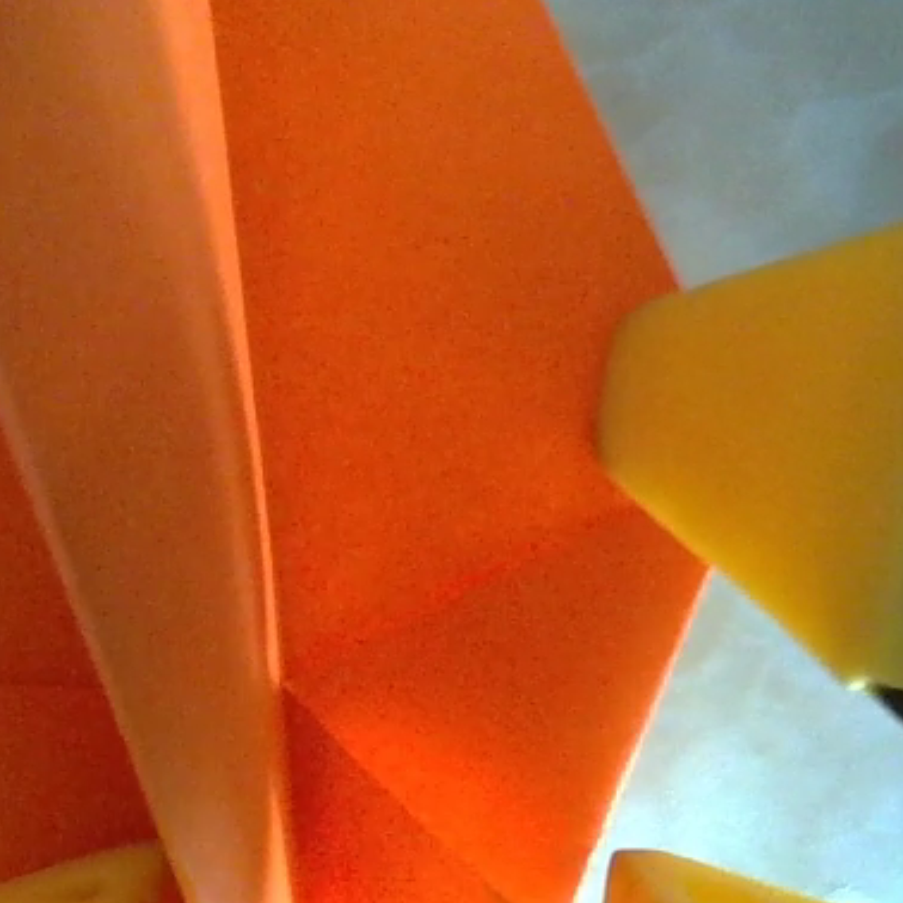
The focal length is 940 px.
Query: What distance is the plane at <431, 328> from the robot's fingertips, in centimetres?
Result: It measures 6 centimetres.
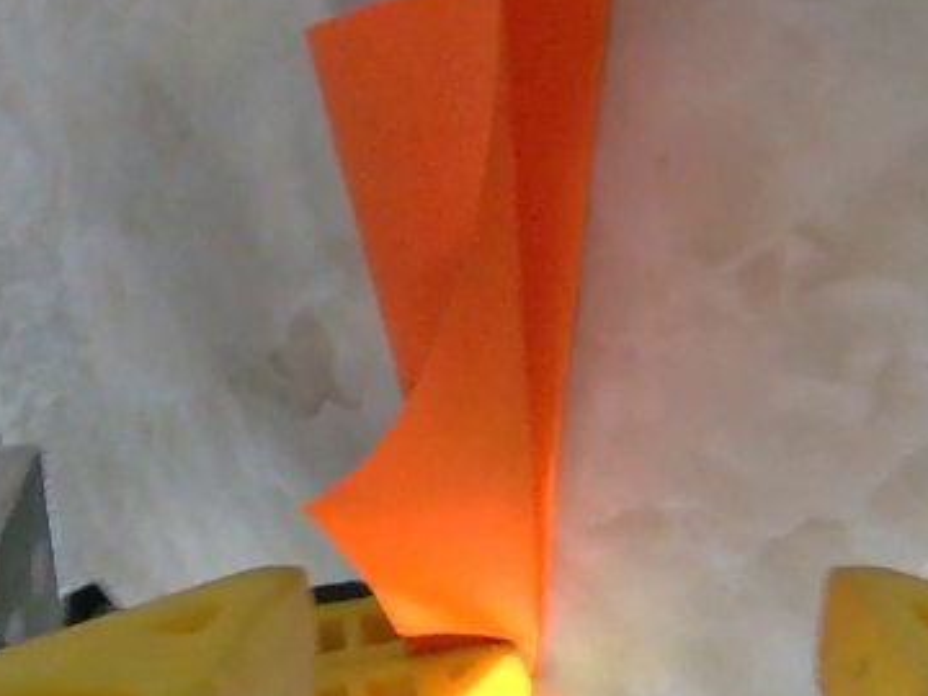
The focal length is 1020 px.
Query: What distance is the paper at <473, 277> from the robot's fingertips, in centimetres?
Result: It measures 9 centimetres.
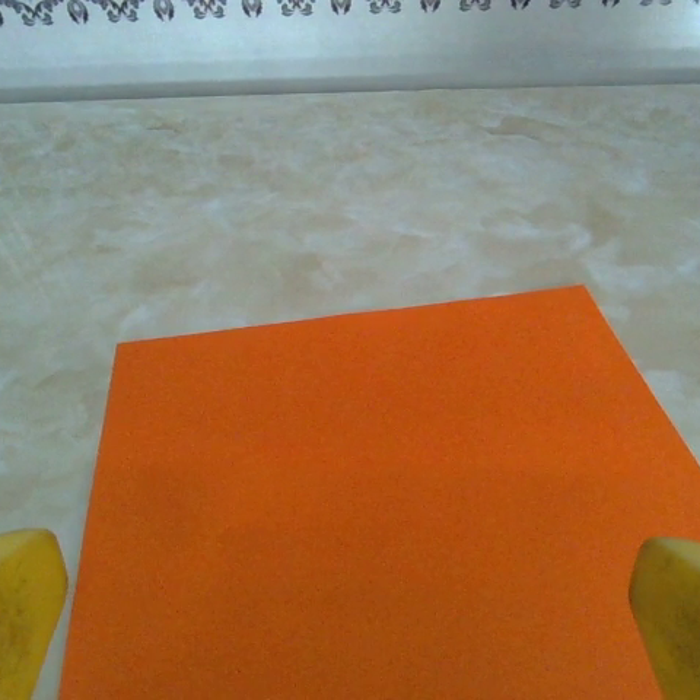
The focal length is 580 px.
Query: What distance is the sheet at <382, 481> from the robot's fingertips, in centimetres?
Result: It measures 9 centimetres.
